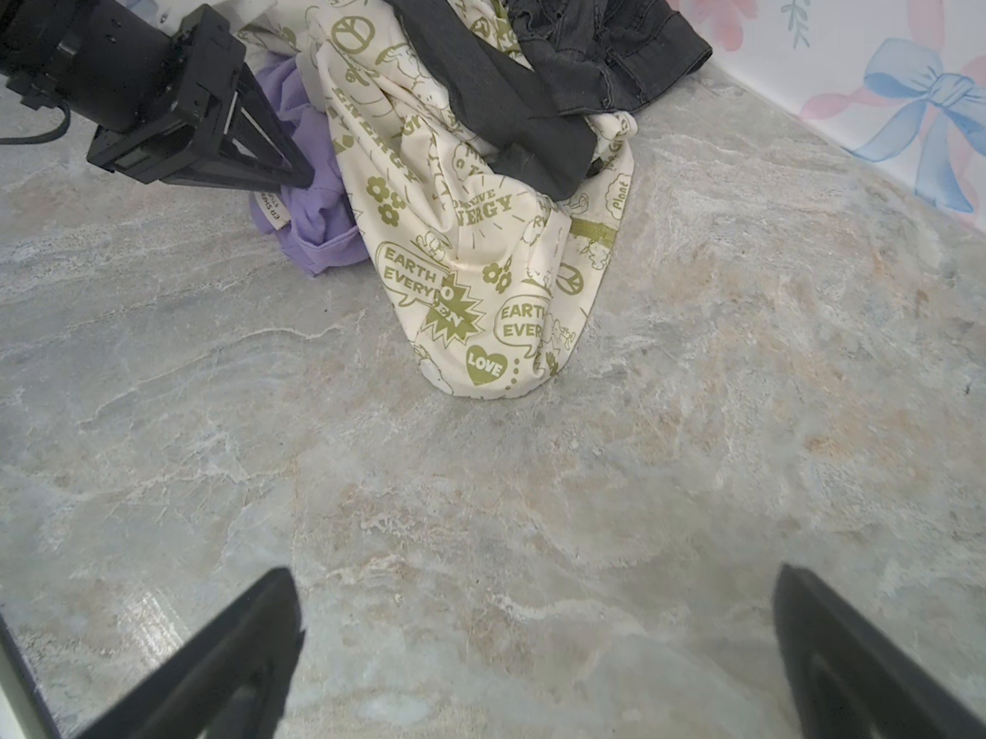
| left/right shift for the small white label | 184 millimetres to the left |
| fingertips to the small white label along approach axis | 286 millimetres |
